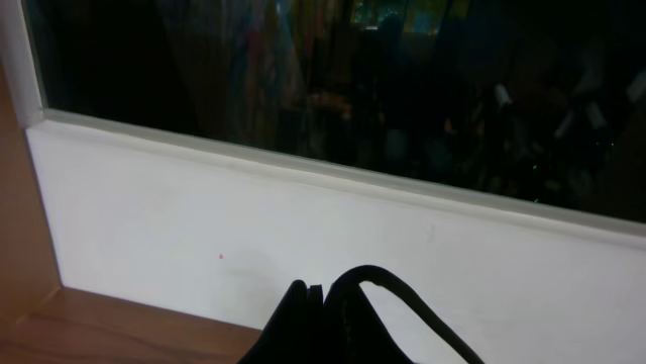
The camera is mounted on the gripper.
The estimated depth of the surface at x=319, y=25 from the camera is 49 centimetres.
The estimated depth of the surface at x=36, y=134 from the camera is 56 centimetres.
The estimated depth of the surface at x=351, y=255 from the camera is 59 centimetres.
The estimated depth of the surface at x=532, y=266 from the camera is 55 centimetres.
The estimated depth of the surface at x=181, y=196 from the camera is 58 centimetres.
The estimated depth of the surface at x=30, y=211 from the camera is 59 centimetres.
